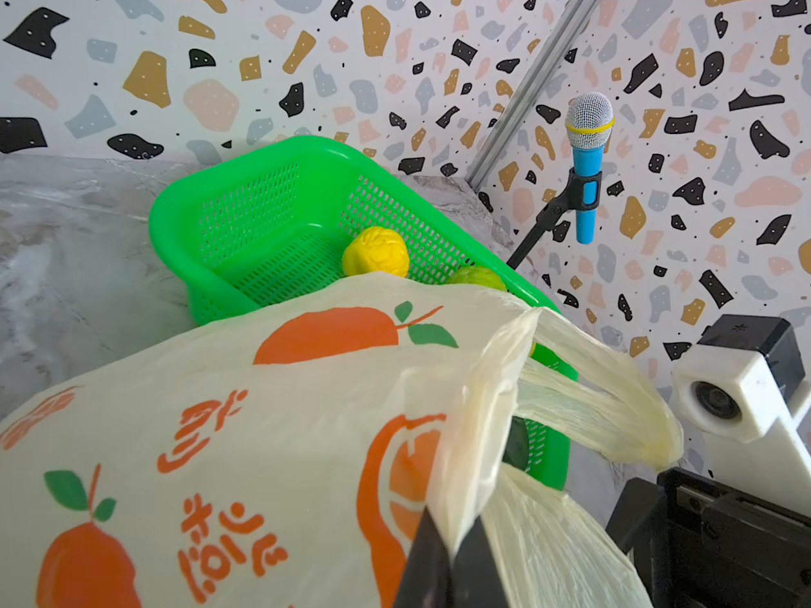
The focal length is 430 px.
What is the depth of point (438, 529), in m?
0.08
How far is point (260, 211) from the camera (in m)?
0.43
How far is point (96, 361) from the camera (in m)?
0.32
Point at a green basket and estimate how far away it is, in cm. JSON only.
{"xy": [255, 225], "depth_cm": 43.4}
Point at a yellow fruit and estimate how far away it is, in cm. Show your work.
Position in the image: (375, 252)
Opposite edges: (345, 251), (407, 252)
Span in pixels = sqrt((407 - 345)^2 + (252 - 251)^2) = 62 px
Real span: about 6.6 cm
Distance = focal length * real span / span in pixels = 430 * 6.6 / 62 = 45.8 cm
